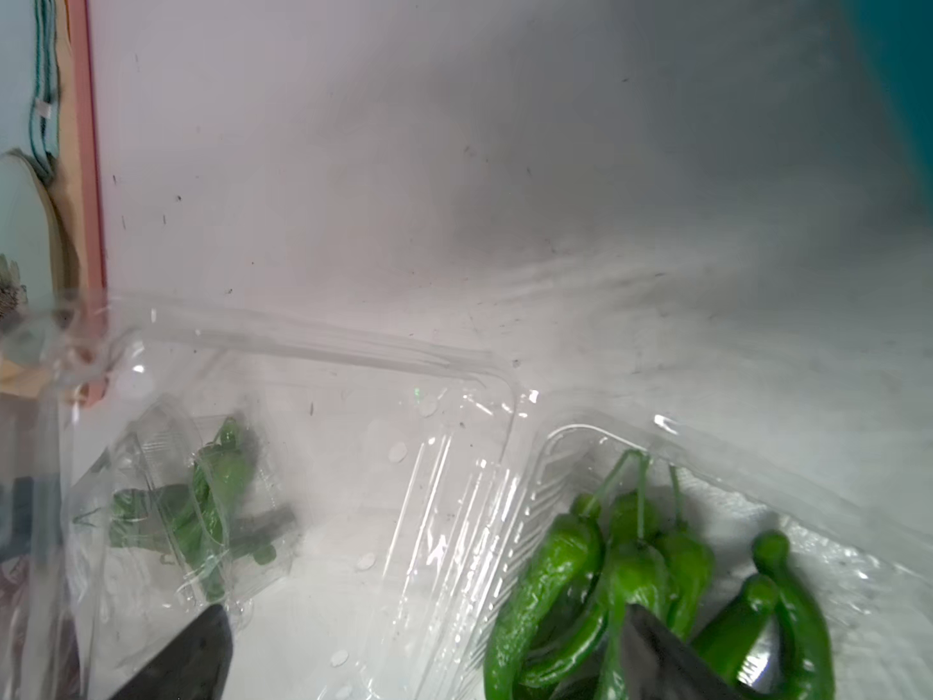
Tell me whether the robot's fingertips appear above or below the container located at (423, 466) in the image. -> below
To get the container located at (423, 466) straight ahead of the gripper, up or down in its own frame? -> down
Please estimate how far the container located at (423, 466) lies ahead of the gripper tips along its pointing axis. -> approx. 12.7 cm
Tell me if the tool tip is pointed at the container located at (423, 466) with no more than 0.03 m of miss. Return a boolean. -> false
